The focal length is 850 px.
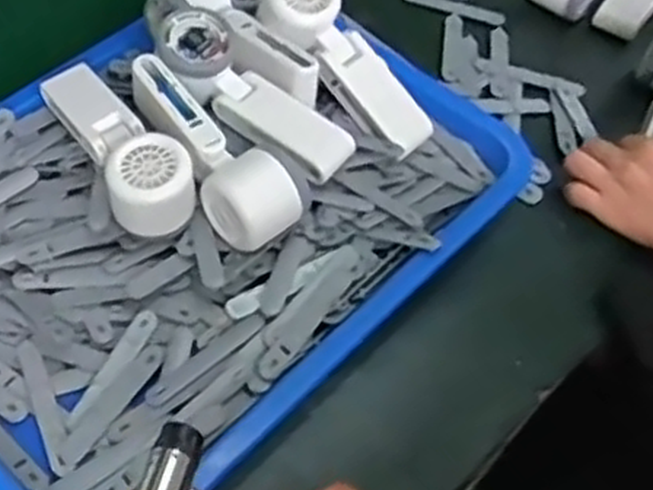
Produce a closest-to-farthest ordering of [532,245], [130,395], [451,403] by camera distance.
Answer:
[130,395] → [451,403] → [532,245]

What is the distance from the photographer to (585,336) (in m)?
0.645

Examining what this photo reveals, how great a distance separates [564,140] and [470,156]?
11.3 cm

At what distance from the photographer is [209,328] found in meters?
0.563

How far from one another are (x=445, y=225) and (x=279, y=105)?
0.152m

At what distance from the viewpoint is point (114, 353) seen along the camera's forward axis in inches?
21.54

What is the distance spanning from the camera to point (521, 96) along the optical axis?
2.582 ft

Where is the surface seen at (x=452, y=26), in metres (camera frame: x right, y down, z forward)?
(0.112, -0.204, 0.842)

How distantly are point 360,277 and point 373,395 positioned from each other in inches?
3.16

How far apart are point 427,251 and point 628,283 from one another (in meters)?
0.147

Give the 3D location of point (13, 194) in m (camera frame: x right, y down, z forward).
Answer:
(-0.230, -0.037, 0.595)

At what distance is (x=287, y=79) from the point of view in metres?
0.632

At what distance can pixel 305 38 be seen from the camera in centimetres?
66.3

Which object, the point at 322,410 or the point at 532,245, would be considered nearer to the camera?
the point at 322,410

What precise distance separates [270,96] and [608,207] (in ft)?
0.865

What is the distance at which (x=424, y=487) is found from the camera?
549mm

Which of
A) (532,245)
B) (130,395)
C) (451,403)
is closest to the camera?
(130,395)

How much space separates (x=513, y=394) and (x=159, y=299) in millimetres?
250

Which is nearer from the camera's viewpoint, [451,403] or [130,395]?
[130,395]

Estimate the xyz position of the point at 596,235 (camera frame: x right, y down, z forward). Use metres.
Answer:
(0.196, -0.006, 0.688)

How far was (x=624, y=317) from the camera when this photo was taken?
63.8cm

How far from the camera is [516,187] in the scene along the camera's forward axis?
69.4 centimetres
